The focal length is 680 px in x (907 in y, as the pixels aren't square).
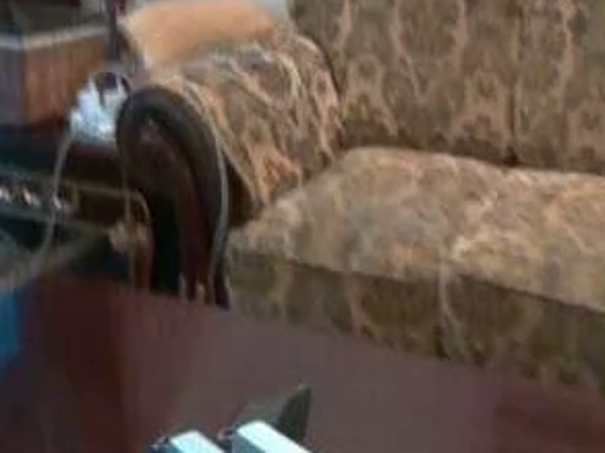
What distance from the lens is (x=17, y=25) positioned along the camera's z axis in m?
2.23

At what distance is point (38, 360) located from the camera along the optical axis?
111.7 centimetres

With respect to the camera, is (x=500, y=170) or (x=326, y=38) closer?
(x=500, y=170)

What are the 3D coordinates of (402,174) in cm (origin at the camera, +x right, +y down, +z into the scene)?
(27.3, -10.6, 179.9)

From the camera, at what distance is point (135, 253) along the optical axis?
6.217 ft

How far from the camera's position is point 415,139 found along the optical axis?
1968 mm

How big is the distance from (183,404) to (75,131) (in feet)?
3.92

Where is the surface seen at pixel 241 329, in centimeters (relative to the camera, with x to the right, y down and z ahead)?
(-9.2, 12.4, 113.6)

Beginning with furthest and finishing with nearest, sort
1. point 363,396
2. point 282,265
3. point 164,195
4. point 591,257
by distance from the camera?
point 164,195 → point 282,265 → point 591,257 → point 363,396

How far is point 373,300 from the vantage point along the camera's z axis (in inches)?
57.79

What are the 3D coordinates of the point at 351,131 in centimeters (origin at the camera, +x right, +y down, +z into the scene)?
(15.3, -22.0, 206.4)

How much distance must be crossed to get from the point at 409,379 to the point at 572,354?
0.46 m

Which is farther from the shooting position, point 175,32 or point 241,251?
point 175,32

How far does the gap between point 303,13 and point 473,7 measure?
546 millimetres

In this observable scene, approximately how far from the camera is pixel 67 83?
218.9cm

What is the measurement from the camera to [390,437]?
0.89 meters

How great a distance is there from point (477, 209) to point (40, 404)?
3.233 ft

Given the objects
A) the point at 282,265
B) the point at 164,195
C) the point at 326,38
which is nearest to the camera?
the point at 282,265

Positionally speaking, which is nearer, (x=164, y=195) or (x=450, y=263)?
(x=450, y=263)

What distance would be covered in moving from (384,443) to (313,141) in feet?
3.77

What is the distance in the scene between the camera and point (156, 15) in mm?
2295

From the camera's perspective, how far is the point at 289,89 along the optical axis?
6.361 ft

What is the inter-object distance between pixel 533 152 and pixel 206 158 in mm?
875
